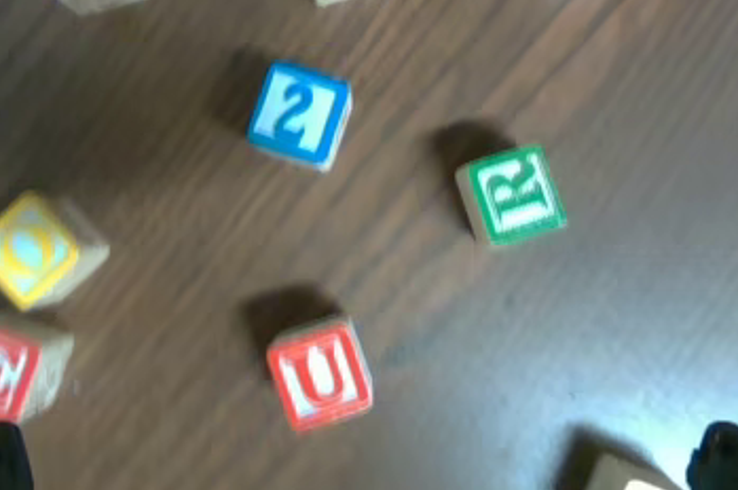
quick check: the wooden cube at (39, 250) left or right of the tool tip Left.
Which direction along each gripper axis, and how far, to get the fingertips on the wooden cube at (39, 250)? Left 109 mm, down 42 mm and forward 140 mm.
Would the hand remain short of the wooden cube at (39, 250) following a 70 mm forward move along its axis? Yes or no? yes
